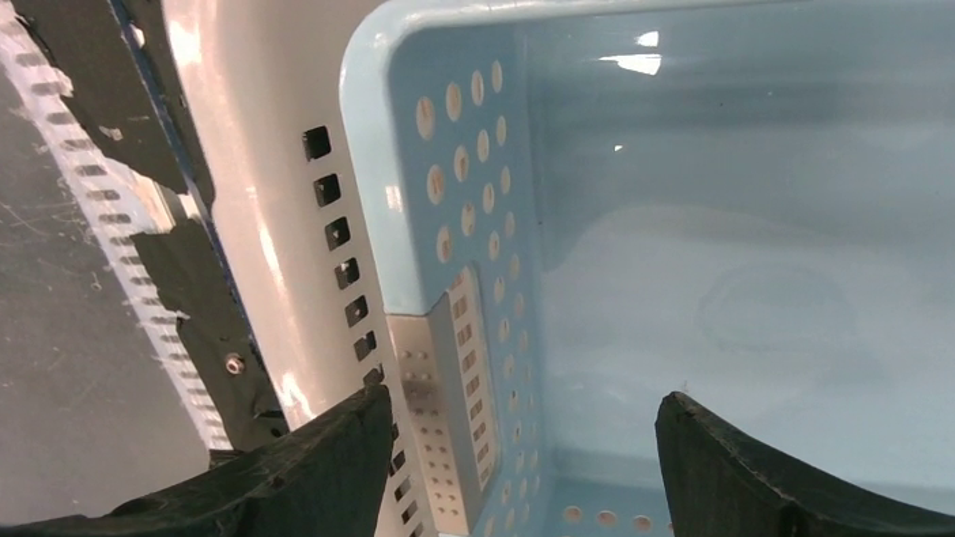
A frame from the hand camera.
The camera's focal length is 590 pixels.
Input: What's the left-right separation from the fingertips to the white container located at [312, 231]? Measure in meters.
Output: left by 0.044
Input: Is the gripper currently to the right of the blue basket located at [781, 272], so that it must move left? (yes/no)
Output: no
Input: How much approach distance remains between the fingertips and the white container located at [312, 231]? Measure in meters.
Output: 0.015
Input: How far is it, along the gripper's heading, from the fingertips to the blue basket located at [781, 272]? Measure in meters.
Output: 0.067
